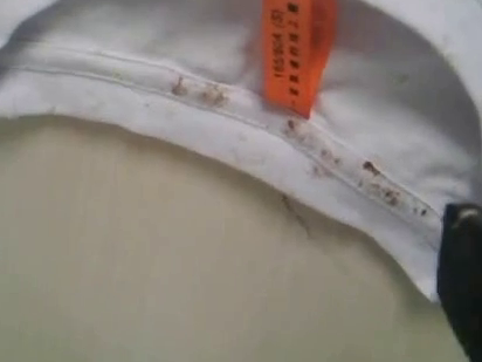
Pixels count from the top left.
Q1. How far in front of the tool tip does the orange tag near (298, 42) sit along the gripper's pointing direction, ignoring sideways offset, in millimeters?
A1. About 59 millimeters.

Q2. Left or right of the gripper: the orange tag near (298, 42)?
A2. Right.

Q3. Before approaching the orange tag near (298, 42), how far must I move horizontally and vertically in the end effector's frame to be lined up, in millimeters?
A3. 26 millimeters to the right / 29 millimeters up.

